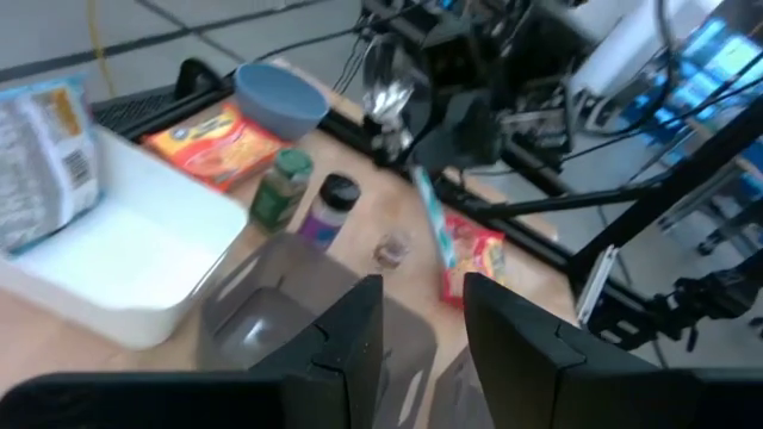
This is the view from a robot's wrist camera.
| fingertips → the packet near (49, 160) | 34 centimetres |
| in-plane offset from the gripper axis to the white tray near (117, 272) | Left: 26 centimetres, down: 11 centimetres |
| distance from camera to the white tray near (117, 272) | 35 centimetres |
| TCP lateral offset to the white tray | Left: 26 centimetres |
